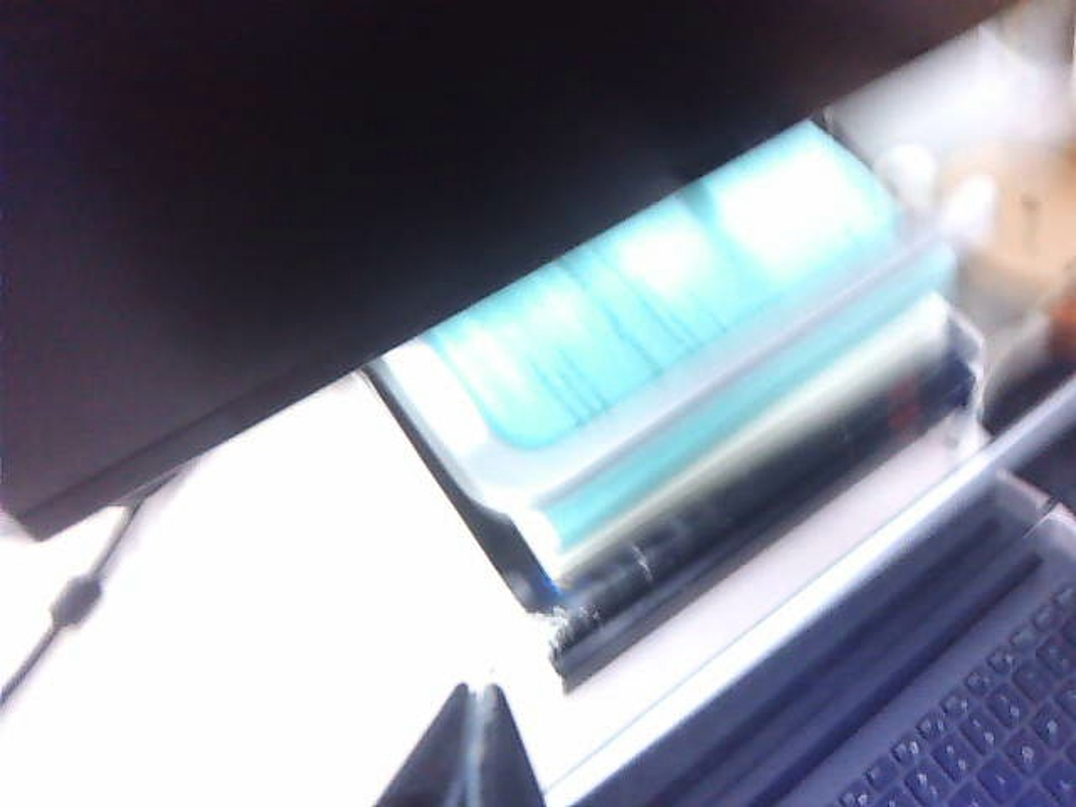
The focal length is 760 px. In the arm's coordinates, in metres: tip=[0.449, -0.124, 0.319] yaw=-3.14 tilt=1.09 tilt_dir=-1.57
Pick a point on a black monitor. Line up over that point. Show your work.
Black monitor: pixel (253, 192)
Going straight down, the gripper lands: below the image
Error right in the image ≈ -0.052 m
Error up in the image ≈ 0.096 m
Image right, in the arm's axes = (cos(yaw), sin(yaw)) = (cos(-3.14), sin(-3.14)) = (-1.000, -0.002)
Image up, in the arm's axes = (-sin(yaw), cos(yaw)) = (0.002, -1.000)
Move = error right · image right + error up · image up = -0.052 · (-1.000, -0.002) + 0.096 · (0.002, -1.000) = (0.052, -0.096) m
Target = tip + move = (0.449, -0.124) + (0.052, -0.096) = (0.501, -0.220) m
Distance to move = √(0.052² + (-0.096)²) = 0.109 m
Lined up before the move (within 0.02 m)? 0.109 ≥ 0.02, so no
